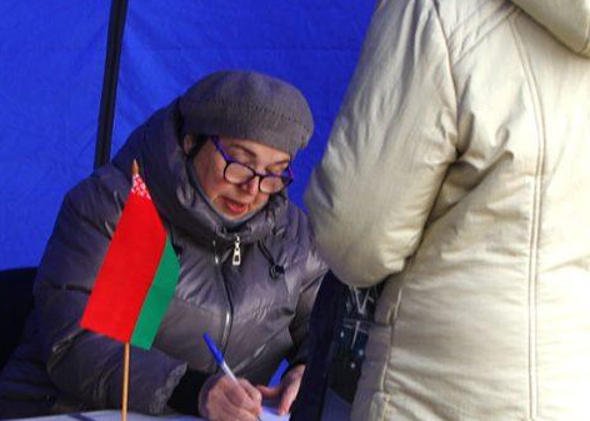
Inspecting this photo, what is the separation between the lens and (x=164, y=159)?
3053 mm

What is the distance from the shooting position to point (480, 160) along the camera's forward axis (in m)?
1.97

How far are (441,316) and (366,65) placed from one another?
32 centimetres

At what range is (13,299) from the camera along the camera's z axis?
3.42m

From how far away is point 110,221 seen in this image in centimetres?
308

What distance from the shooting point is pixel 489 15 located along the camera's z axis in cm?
197

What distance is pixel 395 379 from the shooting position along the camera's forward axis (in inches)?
80.3

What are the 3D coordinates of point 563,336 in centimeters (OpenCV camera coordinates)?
(32, 15, 199)

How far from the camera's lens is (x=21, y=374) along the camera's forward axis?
3183 mm

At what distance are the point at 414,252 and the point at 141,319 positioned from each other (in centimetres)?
73

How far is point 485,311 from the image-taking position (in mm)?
1982

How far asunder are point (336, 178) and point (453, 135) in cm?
15

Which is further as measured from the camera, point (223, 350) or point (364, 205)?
point (223, 350)

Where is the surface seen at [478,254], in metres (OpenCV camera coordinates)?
(0.22, 0.05, 1.99)

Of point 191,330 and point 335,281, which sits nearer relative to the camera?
point 335,281

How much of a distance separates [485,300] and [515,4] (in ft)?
1.17

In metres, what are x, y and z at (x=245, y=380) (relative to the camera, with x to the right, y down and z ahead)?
(-0.09, 0.31, 2.97)

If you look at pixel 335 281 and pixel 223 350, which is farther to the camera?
pixel 223 350

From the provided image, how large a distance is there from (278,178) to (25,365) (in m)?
0.63

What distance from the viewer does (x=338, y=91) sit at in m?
4.40

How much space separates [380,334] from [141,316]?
2.21 feet
